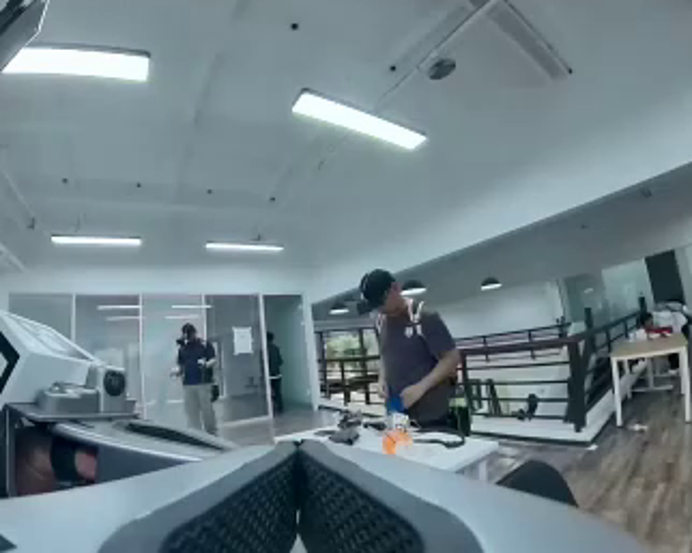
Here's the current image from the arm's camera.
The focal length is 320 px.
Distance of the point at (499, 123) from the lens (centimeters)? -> 329.4 cm
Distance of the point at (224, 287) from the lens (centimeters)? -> 531.9 cm
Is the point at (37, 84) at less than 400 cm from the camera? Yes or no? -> Yes
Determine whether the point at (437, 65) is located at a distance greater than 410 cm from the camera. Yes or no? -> No
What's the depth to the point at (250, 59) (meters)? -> 2.450 m
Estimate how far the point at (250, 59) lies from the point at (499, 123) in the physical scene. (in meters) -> 2.640 m
